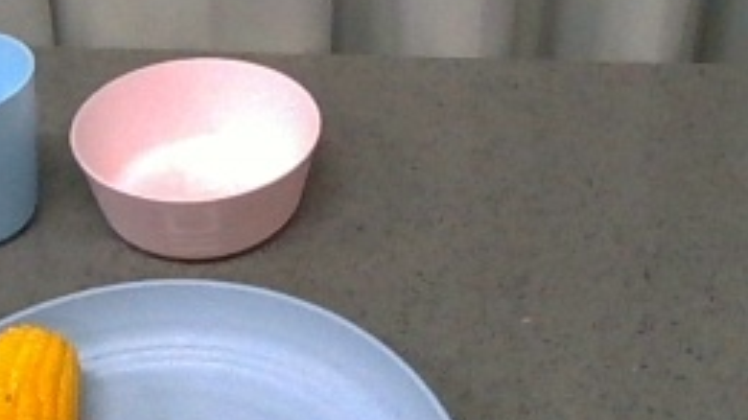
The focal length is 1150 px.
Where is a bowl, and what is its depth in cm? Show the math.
Position in the image: (191, 148)
Endpoints: (76, 159), (309, 159)
Apparent span = 309 - 76 = 233 px
Physical span ≈ 11.1 cm
Depth = focal length · physical span / apparent span = 1150 · 11.1 / 233 = 54.8 cm
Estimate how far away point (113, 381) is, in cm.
45.8
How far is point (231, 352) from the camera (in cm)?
46.3
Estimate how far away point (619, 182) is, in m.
0.579
